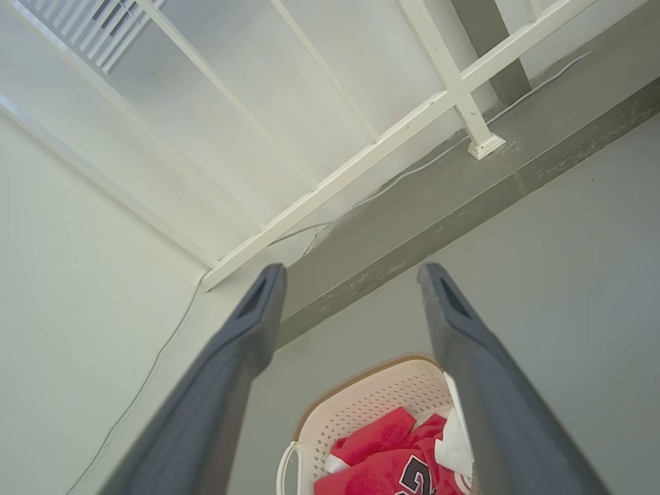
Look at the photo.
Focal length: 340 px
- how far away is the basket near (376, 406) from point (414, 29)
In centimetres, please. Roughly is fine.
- ~74 cm
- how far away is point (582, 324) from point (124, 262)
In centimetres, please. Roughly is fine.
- ~104 cm
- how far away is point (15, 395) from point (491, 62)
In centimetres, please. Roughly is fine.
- ~134 cm
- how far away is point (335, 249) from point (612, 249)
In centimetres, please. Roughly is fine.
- ~65 cm
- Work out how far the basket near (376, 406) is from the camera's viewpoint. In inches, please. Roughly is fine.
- 23 in, roughly.
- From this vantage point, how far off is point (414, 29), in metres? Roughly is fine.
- The depth is 0.69 m.
